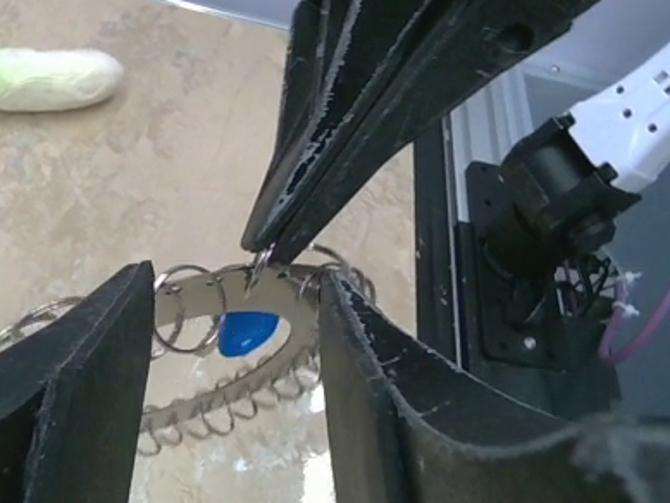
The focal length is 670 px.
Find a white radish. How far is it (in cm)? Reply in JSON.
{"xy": [6, 78], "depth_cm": 54.4}
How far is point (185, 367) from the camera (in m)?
0.470
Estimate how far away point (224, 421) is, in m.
0.455
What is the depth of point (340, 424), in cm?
10.2
